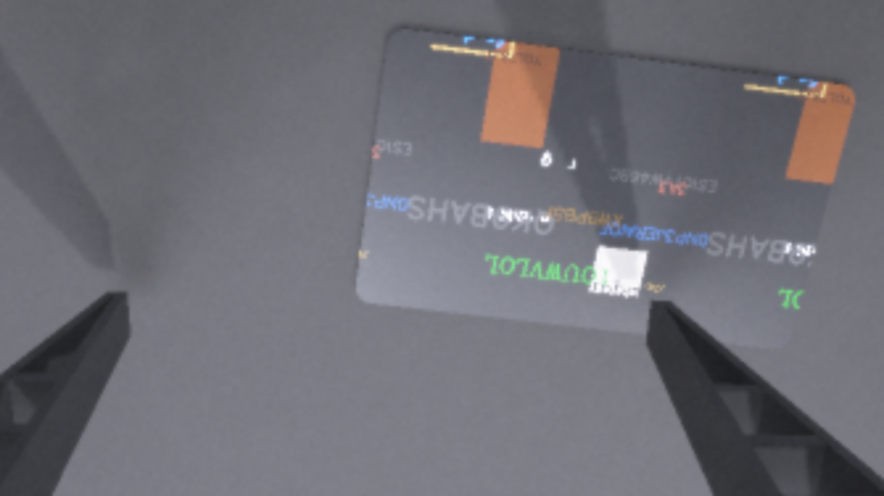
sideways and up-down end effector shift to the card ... Right by 4 cm; up by 2 cm
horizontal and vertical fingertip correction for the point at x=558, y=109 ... Right by 3 cm; up by 4 cm
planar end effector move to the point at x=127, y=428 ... Left by 5 cm; down by 3 cm
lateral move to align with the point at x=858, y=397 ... Right by 9 cm
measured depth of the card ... 17 cm
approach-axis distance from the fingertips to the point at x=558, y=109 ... 1 cm
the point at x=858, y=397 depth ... 18 cm
